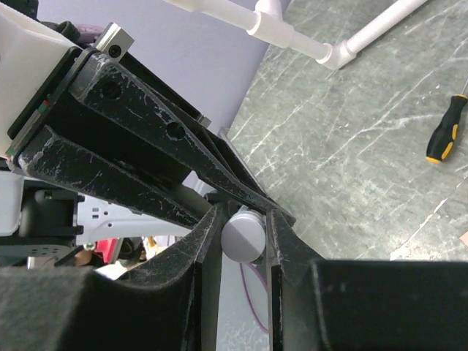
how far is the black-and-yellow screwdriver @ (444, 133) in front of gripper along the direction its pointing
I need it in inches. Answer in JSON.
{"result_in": 7.9}
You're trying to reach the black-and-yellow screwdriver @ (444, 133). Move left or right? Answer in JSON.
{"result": "right"}
